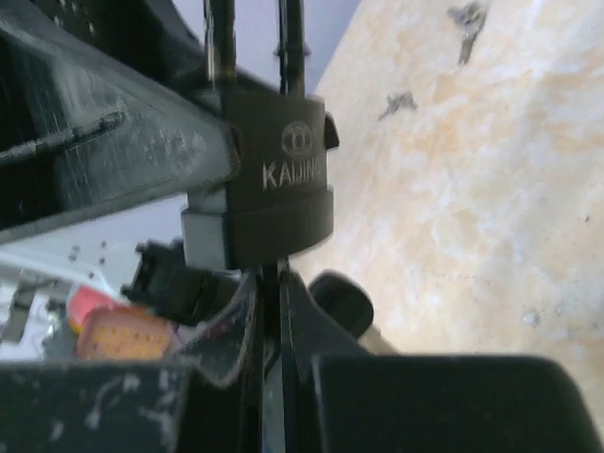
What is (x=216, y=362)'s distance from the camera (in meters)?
0.073

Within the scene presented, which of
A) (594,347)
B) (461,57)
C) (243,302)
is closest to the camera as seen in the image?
(243,302)

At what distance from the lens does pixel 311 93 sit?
27.80 inches

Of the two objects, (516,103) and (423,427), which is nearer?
(423,427)

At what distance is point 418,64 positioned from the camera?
0.388 metres

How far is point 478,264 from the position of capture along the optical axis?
0.812 ft

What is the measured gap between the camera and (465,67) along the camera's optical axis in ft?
1.062

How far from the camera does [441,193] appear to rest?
29.8 cm

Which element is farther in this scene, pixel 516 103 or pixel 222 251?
pixel 516 103

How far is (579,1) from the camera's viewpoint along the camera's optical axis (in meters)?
0.247

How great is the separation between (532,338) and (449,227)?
0.094 metres

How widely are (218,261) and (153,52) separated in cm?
11.4

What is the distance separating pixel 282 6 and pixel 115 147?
0.227ft

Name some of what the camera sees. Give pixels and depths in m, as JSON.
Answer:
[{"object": "padlock", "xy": [280, 195], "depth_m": 0.122}, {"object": "key", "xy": [271, 279], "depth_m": 0.129}]

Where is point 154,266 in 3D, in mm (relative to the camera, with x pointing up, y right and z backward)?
(-43, -157, -450)

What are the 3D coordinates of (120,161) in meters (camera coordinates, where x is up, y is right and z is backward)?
(0.018, -0.049, -0.115)

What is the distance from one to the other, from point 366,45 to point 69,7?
0.422m

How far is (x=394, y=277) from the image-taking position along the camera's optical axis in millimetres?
314
